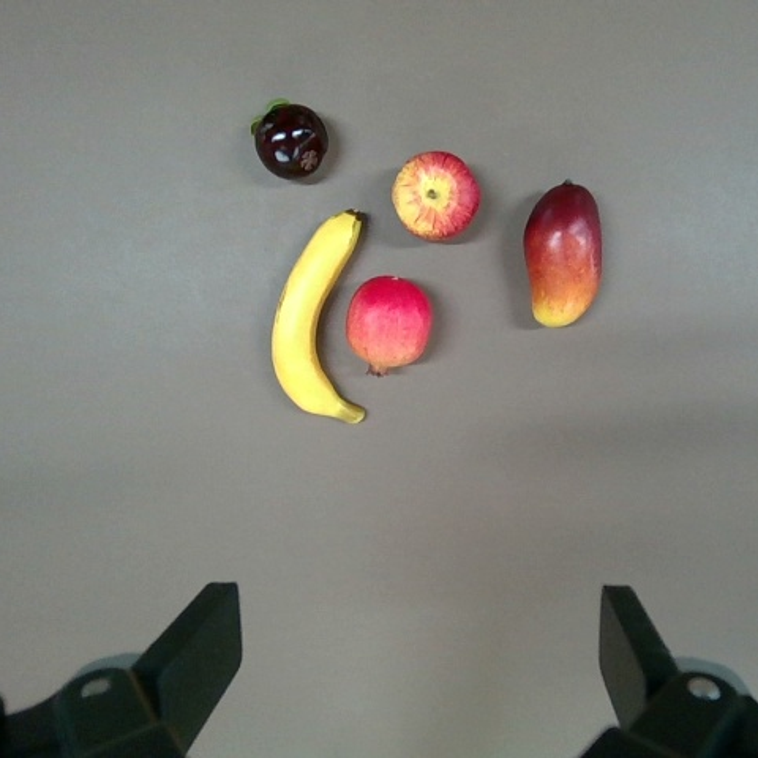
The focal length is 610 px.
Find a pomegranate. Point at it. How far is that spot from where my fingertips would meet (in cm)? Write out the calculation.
Where the fingertips would meet: pixel (419, 617), depth ≈ 16.4 cm
Pomegranate: pixel (387, 327), depth ≈ 50.7 cm
Forward = object depth − fingertip depth = 50.7 − 16.4 = 34.3 cm
Right of the fingertips ≈ -4.8 cm
Down from the fingertips ≈ -11.0 cm
Distance = √(forward² + right² + down²) = √(34.3² + (-4.8)² + (-11.0)²) = 36.3 cm
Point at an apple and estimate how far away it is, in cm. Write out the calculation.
Location: (438, 193)
Opposite edges: (415, 155), (456, 236)
Apparent size = √((456 − 415)² + (236 − 155)²) = 91 px
Actual size ≈ 7.1 cm
Distance from the camera = focal length × actual size / apparent size = 610 × 7.1 / 91 = 47.6 cm
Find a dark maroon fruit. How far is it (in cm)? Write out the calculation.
Location: (289, 133)
Opposite edges: (289, 103), (289, 177)
Apparent size = 177 − 103 = 74 px
Actual size ≈ 5.8 cm
Distance from the camera = focal length × actual size / apparent size = 610 × 5.8 / 74 = 47.8 cm
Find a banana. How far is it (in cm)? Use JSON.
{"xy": [303, 379], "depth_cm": 54.7}
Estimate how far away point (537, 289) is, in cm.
52.9
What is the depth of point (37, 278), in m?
0.56
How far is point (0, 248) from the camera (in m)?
0.55
